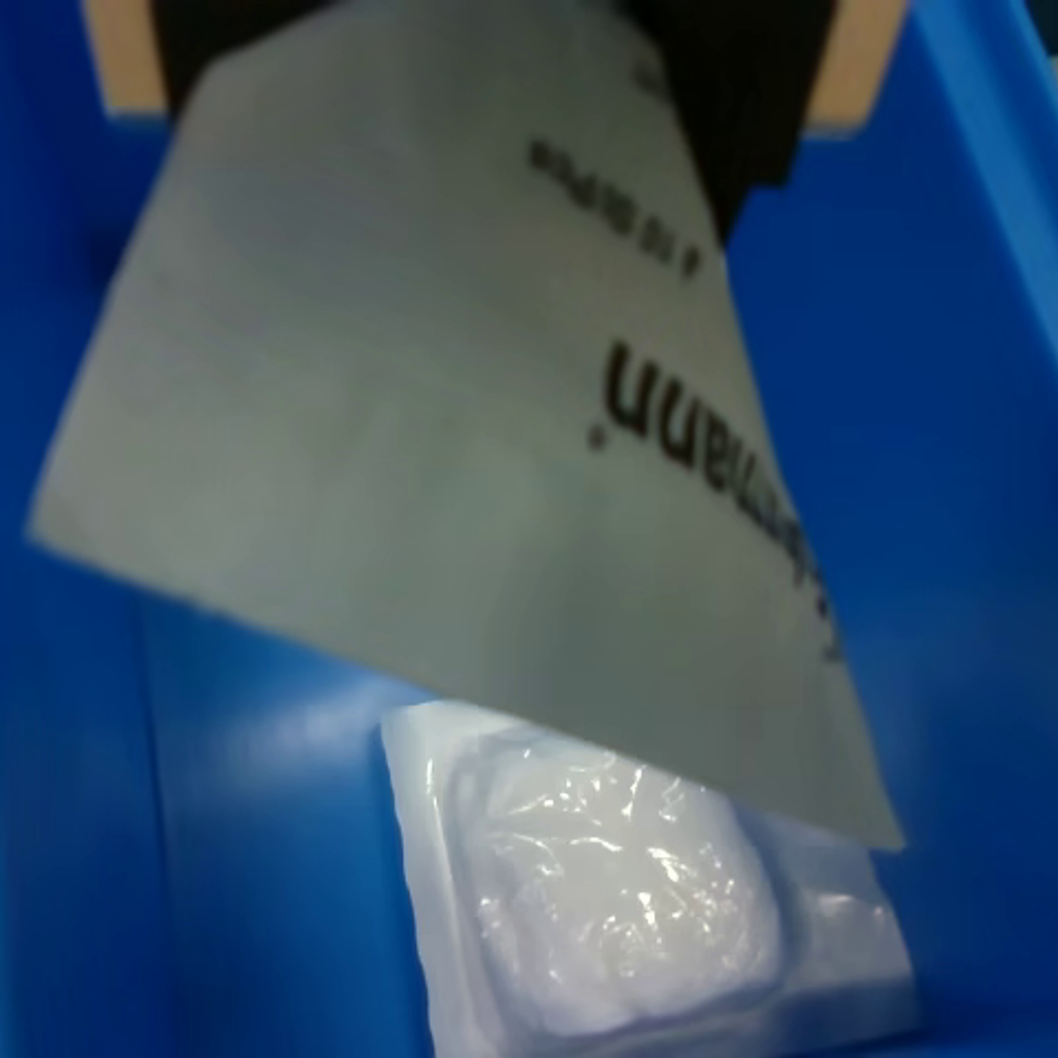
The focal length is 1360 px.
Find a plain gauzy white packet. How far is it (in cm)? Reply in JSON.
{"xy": [607, 913], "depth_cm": 22.2}
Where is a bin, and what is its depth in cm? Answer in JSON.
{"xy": [135, 836], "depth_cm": 22.8}
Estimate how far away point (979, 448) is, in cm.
19.0
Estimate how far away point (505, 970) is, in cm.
22.4
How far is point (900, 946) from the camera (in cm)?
24.2
